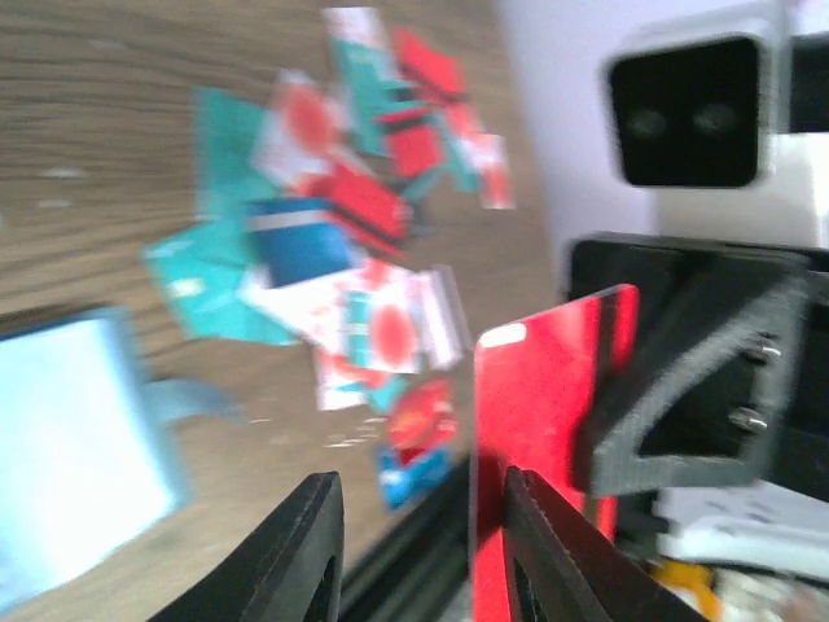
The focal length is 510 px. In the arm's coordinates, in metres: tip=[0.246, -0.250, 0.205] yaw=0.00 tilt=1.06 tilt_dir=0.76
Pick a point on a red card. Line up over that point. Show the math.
Red card: pixel (367, 207)
Spot straight below the gripper: (68, 462)
Error right in the image ≈ 0.187 m
Error up in the image ≈ 0.179 m
Image right, in the arm's axes = (cos(yaw), sin(yaw)) = (cos(0.00), sin(0.00)) = (1.000, 0.000)
Image up, in the arm's axes = (-sin(yaw), cos(yaw)) = (0.000, 1.000)
Move = error right × image right + error up × image up = 0.187 × (1.000, 0.000) + 0.179 × (0.000, 1.000) = (0.187, 0.179) m
New position = tip + move = (0.246, -0.250) + (0.187, 0.179) = (0.433, -0.071) m
Length of the move = √(0.187² + 0.179²) = 0.259 m
Lined up to begin with (within 0.02 m)? 0.259 ≥ 0.02, so no
